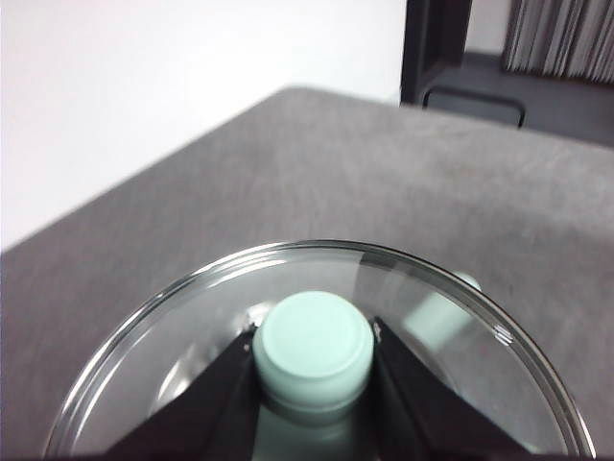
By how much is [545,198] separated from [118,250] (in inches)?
21.68

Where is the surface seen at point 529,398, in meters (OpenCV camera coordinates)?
(0.074, 0.058, 0.151)

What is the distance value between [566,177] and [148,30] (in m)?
0.62

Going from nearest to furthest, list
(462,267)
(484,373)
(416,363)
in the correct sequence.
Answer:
(416,363)
(484,373)
(462,267)

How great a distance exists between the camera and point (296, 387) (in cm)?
9.6

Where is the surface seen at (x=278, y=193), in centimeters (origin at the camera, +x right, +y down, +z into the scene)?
(-5.0, -5.3, 61.0)

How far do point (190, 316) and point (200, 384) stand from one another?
87 millimetres

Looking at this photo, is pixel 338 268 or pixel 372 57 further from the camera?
pixel 372 57

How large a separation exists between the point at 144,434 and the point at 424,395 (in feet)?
0.16

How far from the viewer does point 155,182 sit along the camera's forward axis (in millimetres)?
634

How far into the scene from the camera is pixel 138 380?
0.15m

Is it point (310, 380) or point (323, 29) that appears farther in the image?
point (323, 29)

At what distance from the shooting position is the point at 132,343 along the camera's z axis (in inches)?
6.21

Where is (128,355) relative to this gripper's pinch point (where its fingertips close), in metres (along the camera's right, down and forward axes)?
(-0.067, 0.015, 0.032)

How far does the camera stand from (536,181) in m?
0.61

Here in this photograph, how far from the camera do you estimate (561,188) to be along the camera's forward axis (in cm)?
60.1

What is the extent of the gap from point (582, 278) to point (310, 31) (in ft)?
2.34

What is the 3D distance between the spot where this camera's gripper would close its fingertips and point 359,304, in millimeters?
63

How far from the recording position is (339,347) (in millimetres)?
102

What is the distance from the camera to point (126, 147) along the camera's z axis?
0.63m

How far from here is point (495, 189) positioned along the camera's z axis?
602mm

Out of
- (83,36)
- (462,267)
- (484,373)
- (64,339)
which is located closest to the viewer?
(484,373)

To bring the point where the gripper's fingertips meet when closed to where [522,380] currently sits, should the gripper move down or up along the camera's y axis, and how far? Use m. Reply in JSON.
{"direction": "down", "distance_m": 0.024}

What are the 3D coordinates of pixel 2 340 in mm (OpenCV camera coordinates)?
(-305, 107, 426)

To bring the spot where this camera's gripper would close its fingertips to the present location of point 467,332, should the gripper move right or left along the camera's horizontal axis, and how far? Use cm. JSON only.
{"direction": "right", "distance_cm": 6.1}

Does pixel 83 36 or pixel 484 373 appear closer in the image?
pixel 484 373

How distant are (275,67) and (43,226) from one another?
0.51 meters
